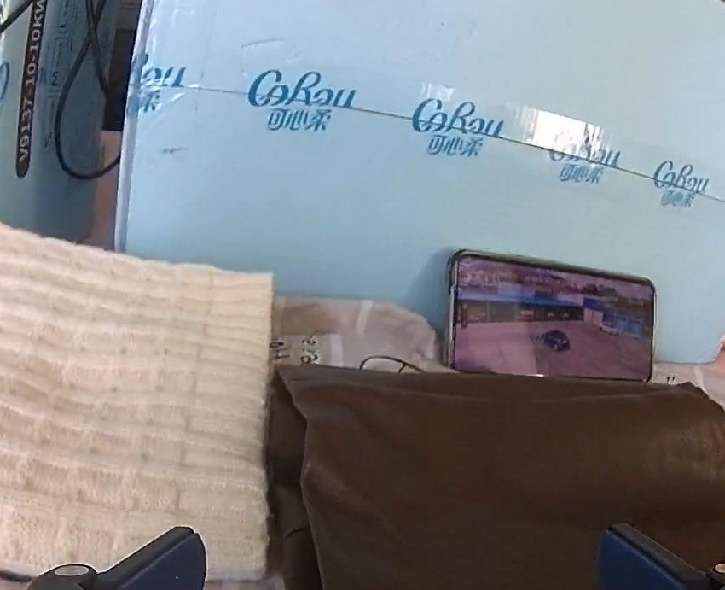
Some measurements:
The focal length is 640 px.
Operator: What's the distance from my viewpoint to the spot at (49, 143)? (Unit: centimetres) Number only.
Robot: 35.2
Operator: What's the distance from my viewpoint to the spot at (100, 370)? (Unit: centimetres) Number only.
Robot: 22.7
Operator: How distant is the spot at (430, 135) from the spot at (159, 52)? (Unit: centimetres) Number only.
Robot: 14.6
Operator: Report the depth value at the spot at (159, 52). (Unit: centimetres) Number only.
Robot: 27.9
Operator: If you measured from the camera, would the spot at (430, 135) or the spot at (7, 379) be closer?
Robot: spot at (7, 379)
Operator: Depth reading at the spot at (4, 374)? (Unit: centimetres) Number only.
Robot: 20.2
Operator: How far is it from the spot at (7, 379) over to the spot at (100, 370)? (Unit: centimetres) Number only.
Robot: 3.8
